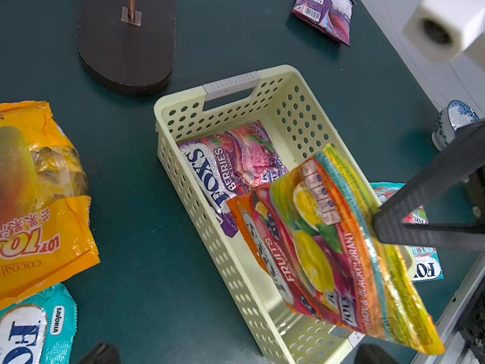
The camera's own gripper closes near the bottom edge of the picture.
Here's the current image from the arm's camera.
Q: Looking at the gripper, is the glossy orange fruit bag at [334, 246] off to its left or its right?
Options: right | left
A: right
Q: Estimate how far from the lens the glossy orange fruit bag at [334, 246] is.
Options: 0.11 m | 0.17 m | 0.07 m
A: 0.17 m
